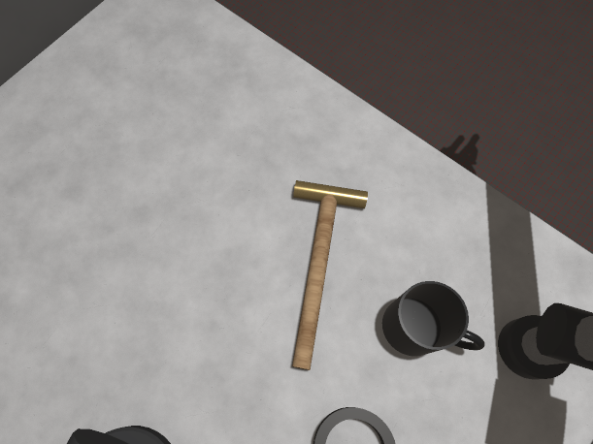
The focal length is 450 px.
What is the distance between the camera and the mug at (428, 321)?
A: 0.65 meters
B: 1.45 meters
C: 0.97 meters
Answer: A
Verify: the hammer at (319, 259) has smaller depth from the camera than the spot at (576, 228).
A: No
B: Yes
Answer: B
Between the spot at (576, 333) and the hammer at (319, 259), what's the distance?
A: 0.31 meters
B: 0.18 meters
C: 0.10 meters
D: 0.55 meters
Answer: A
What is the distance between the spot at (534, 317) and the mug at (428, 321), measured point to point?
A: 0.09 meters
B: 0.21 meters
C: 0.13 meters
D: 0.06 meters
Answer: C
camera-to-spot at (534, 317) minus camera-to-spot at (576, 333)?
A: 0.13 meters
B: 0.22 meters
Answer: A
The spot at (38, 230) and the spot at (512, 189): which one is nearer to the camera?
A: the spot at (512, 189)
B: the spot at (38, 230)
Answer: B
